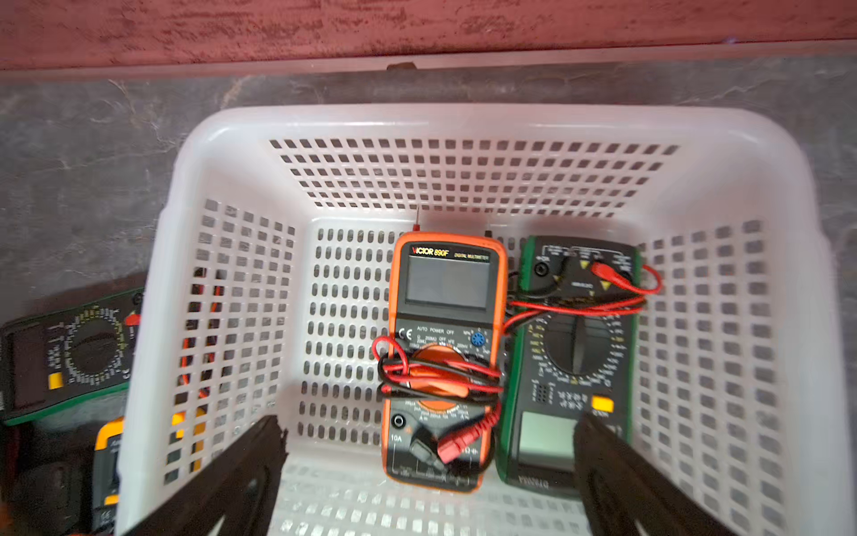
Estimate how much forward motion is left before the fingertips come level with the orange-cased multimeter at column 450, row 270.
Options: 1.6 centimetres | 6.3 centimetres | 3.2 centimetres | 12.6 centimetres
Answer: 12.6 centimetres
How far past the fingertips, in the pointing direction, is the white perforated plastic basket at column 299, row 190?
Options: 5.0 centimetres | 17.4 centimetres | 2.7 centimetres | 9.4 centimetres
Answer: 17.4 centimetres
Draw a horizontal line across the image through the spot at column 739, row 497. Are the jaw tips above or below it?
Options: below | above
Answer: above
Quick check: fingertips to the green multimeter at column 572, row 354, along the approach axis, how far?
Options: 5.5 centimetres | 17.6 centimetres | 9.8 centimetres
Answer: 9.8 centimetres
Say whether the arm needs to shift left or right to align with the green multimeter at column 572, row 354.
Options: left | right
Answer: right
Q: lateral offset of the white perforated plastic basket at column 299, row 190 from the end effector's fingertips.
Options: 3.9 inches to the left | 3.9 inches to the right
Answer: 3.9 inches to the left
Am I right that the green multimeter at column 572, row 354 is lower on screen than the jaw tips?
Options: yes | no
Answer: no
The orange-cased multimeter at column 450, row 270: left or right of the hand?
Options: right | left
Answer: right
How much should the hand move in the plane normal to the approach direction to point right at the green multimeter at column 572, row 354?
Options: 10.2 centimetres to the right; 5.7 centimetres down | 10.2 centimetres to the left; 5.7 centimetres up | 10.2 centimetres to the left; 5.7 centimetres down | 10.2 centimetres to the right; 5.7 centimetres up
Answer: 10.2 centimetres to the right; 5.7 centimetres down
